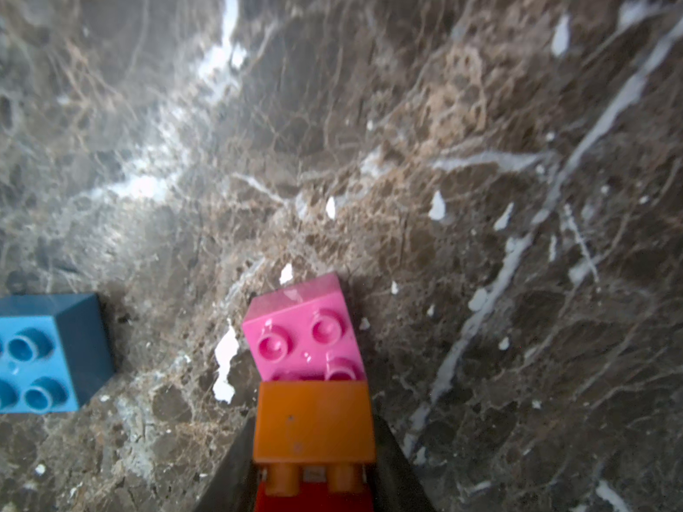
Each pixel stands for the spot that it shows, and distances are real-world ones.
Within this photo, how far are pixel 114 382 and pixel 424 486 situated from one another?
13.8 centimetres

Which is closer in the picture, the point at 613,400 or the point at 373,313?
the point at 373,313

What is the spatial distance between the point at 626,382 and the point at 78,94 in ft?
0.713

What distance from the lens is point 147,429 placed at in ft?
0.364

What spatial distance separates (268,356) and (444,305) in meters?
0.065

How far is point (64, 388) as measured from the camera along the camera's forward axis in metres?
0.084

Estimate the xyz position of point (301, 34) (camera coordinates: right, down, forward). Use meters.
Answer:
(-0.012, -0.059, 0.085)

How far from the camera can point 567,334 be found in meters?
0.120

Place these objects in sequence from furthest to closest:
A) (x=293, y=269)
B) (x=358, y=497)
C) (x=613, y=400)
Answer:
(x=613, y=400) > (x=293, y=269) > (x=358, y=497)

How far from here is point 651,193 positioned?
10.9cm

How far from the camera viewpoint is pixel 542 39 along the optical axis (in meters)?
0.094

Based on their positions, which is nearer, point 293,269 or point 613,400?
point 293,269

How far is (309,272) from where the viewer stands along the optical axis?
10.3 centimetres

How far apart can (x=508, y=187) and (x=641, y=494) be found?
0.151m

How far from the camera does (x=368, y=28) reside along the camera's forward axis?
0.087m

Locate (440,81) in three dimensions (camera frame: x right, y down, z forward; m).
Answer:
(0.029, -0.048, 0.093)

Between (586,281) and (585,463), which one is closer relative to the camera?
(586,281)

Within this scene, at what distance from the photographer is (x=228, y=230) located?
0.096m

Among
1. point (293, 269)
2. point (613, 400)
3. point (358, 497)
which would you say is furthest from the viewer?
point (613, 400)

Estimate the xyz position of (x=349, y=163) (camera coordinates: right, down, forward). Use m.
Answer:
(0.002, -0.027, 0.095)

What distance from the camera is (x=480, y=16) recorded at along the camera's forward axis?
0.090 meters

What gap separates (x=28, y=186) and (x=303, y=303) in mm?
97

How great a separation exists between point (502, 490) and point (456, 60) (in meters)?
0.162
